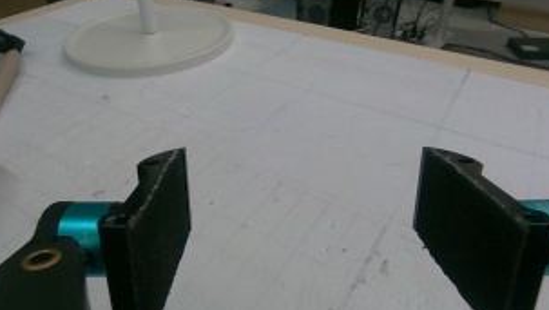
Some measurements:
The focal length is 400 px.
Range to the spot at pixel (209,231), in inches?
9.8in
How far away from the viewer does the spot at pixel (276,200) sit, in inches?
10.7in
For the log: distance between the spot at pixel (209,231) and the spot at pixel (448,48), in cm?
218.3cm
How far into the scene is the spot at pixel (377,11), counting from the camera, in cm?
174.6cm
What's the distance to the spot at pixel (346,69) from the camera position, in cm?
43.2cm
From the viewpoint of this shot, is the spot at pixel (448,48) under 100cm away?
nope
